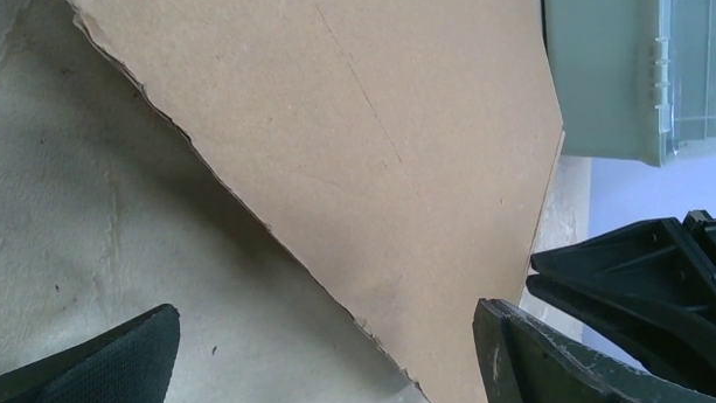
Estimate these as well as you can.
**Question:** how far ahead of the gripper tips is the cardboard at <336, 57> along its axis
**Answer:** 0.063 meters

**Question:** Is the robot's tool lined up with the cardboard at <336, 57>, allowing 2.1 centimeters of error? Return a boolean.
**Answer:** false

